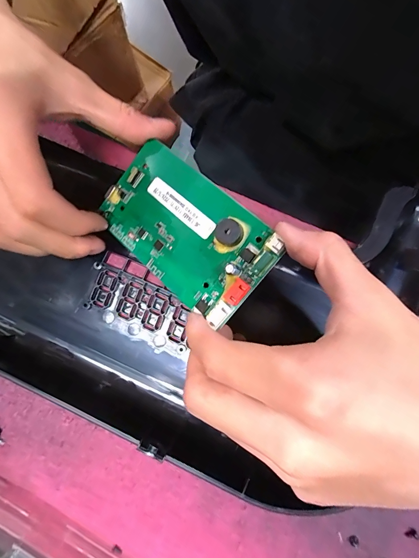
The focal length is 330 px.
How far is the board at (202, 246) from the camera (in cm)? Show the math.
Opposite edges: (120, 176), (255, 288)
Actual span ≈ 9.6 cm
Apparent span = √((255 - 120)² + (288 - 176)²) = 175 px
Distance from the camera = focal length · actual span / apparent span = 330 · 9.6 / 175 = 18.1 cm
